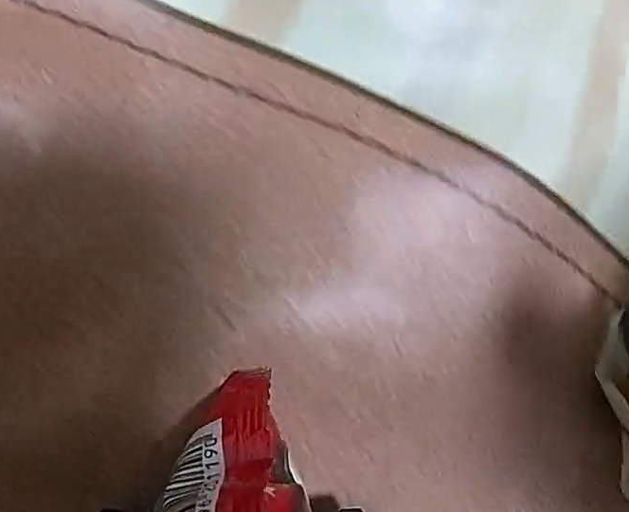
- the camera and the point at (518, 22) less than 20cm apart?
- Yes
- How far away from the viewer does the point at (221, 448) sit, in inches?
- 3.9in
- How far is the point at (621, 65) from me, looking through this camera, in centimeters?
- 14.8cm
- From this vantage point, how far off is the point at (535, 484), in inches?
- 5.5in
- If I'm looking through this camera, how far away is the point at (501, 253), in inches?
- 5.4in
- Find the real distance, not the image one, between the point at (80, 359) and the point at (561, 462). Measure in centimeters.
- 12.5cm
